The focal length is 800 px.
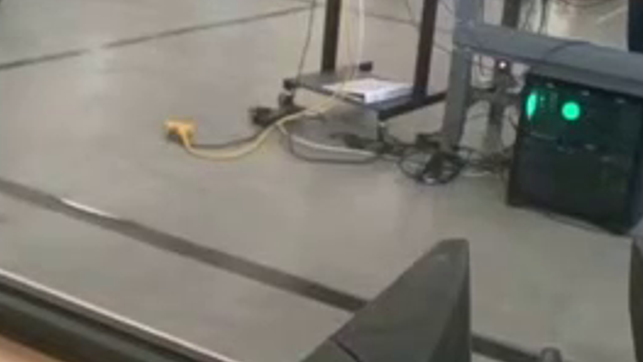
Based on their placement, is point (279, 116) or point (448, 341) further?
point (279, 116)

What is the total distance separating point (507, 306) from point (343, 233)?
1.945 feet

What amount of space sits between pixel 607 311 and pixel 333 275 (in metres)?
0.76

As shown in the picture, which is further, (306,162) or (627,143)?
(306,162)

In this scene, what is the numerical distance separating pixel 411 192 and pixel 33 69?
191.1 centimetres

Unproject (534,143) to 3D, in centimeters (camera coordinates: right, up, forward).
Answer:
(73.0, 12.7, 264.3)

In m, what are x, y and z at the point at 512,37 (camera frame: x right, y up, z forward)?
(0.669, 0.500, 2.699)

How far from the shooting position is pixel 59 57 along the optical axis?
13.091 feet

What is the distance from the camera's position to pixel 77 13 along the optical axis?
15.392 ft

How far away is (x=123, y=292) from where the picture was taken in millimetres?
2139

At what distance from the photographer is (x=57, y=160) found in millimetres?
2880

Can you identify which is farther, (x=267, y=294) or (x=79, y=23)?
(x=79, y=23)

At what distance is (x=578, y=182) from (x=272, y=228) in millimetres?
1024

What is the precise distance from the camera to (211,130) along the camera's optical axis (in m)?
3.22

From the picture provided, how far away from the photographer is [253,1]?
5.12 meters

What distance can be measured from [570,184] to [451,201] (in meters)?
0.42

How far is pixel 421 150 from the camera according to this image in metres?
3.17

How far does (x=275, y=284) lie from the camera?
7.212 feet

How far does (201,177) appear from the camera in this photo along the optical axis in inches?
111.16

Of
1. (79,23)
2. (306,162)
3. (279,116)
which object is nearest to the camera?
(306,162)

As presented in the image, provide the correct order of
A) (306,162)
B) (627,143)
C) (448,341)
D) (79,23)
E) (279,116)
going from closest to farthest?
(448,341) < (627,143) < (306,162) < (279,116) < (79,23)

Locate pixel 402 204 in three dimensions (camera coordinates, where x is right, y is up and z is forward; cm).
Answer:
(28.3, -7.8, 271.9)

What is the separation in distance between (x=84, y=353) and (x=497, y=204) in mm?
2467
